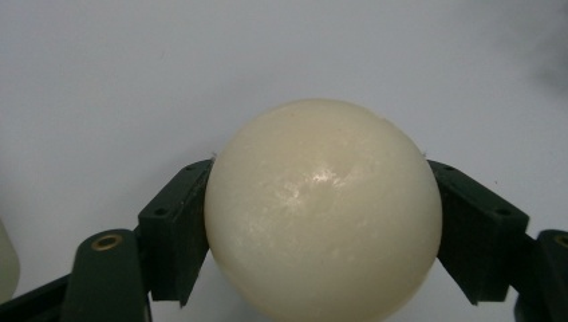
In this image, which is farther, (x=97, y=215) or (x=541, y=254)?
(x=97, y=215)

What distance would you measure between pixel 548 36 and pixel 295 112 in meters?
0.26

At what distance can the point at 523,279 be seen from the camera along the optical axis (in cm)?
6.5

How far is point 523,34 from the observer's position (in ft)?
0.73

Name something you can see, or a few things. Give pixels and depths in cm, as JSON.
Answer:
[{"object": "cream ball", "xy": [322, 207], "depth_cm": 6.7}]

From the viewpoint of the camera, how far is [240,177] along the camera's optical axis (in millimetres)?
74

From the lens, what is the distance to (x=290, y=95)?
0.604 feet

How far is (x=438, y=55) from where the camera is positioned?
0.681ft

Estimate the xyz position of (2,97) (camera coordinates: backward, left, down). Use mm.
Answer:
(-176, 172, -39)

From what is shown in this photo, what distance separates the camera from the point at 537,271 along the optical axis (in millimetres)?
60

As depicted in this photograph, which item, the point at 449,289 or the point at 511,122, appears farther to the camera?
the point at 511,122

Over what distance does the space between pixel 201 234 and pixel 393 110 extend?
147mm

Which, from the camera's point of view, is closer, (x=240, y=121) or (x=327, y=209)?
(x=327, y=209)

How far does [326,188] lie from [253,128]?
0.03 meters

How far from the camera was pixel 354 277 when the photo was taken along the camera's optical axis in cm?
6.4

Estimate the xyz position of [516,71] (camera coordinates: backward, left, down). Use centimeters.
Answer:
(-20.3, -16.4, -6.3)

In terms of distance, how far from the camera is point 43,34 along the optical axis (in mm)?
202
